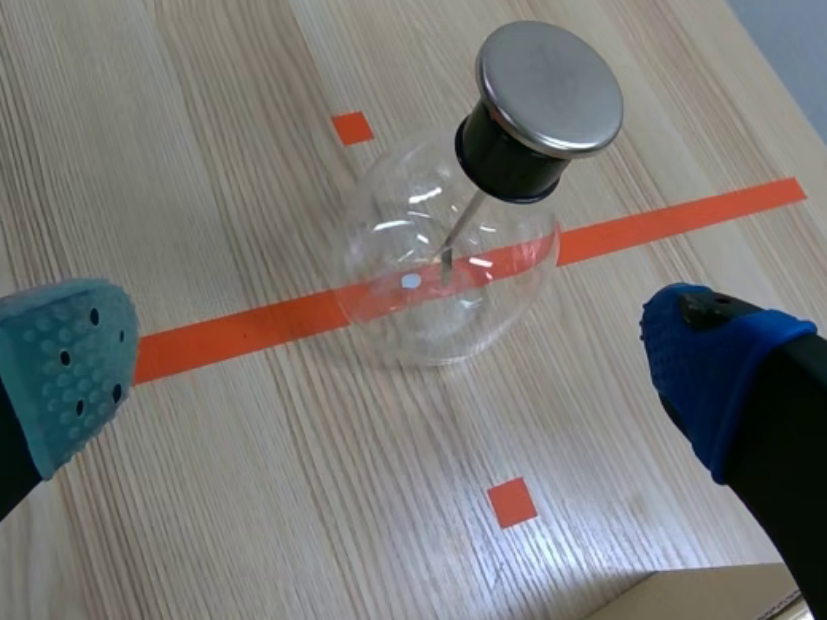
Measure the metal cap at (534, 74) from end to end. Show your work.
Physical size ≈ 5.1 cm
Edge pixels: (493, 33), (605, 145)
Size in pixels = √((605 - 493)² + (145 - 33)²) = 158 px
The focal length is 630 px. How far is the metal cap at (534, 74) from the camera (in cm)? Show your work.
Distance from the camera = focal length × physical size / size in pixels = 630 × 5.1 / 158 = 20.3 cm
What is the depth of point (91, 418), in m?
0.095
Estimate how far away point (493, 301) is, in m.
0.331
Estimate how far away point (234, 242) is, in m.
0.304
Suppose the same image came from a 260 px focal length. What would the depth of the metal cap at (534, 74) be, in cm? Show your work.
Distance from the camera = focal length × physical size / size in pixels = 260 × 5.1 / 158 = 8.4 cm
